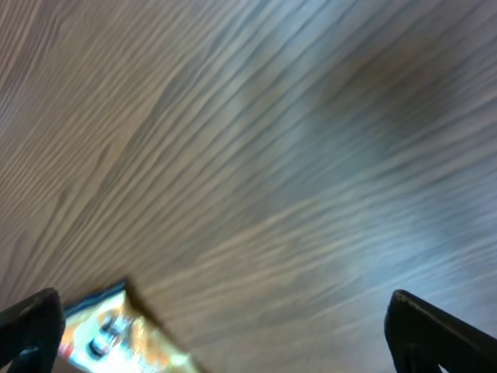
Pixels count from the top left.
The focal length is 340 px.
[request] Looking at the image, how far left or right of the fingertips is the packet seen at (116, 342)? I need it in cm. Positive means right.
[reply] -10.9
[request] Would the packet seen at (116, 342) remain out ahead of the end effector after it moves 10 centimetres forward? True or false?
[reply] true
